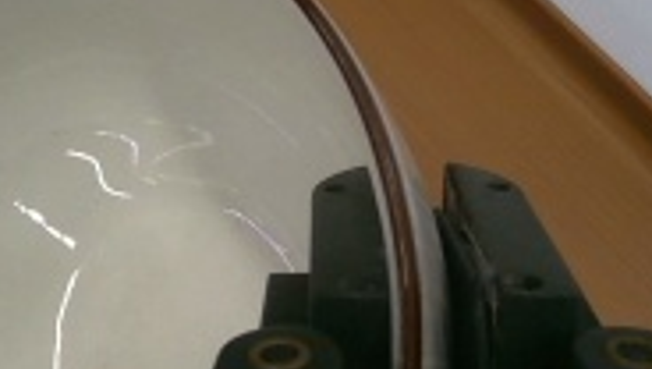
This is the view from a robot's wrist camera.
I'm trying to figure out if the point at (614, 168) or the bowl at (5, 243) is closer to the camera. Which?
That's the bowl at (5, 243).
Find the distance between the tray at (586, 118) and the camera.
Maybe 21.3cm.
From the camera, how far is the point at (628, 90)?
That's 20.7cm.
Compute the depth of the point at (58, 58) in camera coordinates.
Maybe 16.2cm.
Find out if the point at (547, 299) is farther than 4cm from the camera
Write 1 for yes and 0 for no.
1
